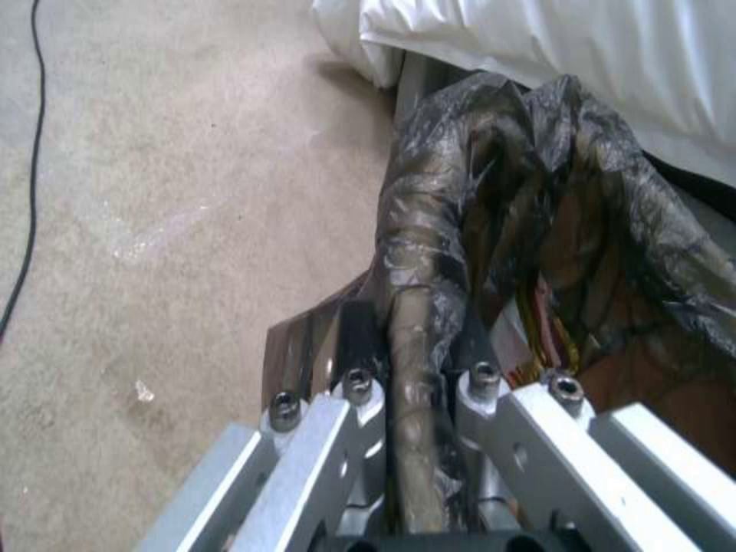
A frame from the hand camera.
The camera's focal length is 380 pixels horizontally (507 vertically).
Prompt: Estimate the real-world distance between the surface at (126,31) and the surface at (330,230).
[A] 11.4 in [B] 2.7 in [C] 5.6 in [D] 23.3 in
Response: [D] 23.3 in

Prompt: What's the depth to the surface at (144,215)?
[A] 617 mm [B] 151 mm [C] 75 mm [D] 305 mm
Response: [A] 617 mm

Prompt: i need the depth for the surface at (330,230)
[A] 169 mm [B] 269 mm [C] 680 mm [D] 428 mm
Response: [C] 680 mm

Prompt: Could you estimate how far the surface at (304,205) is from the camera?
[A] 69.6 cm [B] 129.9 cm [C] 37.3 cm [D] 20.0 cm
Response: [A] 69.6 cm

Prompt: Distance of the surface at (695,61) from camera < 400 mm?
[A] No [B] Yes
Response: [A] No

